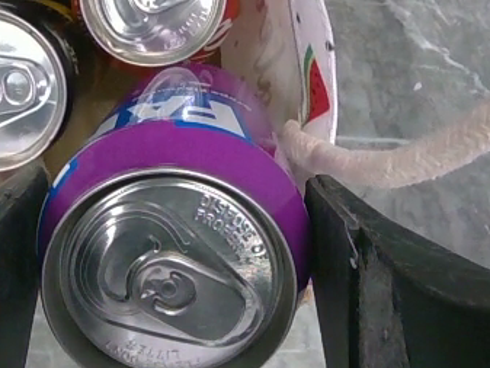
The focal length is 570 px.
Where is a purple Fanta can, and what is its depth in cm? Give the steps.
Location: (175, 226)
Endpoints: (78, 153), (287, 330)
Span in the image = √((287 - 78)² + (330 - 153)²) = 274 px
True span ≈ 5.9 cm
Distance from the camera = focal length · true span / span in the image = 570 · 5.9 / 274 = 12.3 cm
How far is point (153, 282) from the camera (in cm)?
11.8
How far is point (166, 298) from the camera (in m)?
0.120
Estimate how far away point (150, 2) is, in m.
0.208
